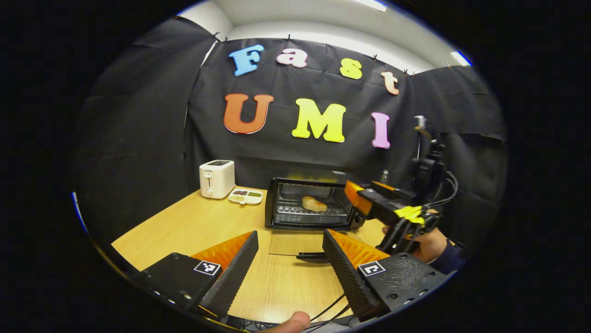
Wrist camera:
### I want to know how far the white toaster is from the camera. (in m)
Around 0.524m.

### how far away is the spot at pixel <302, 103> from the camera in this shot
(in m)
0.797m from the camera.

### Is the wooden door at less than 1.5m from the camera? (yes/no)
I can't find the wooden door in this picture.

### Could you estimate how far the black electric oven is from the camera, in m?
Close to 0.458m.

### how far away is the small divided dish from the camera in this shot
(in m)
It's roughly 0.607m from the lens.

